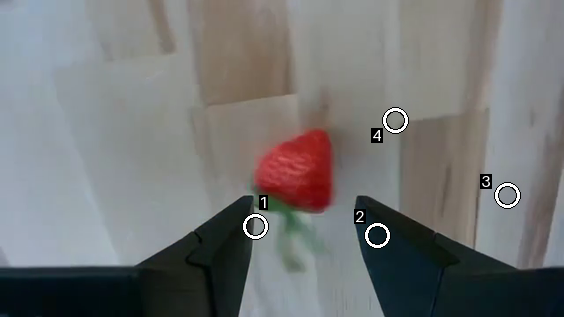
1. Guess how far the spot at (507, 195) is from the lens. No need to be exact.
Around 141 millimeters.
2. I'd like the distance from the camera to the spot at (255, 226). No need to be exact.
Around 127 millimeters.
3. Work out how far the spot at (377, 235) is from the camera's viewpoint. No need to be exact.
Around 87 millimeters.
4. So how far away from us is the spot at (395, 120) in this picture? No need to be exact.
Around 121 millimeters.
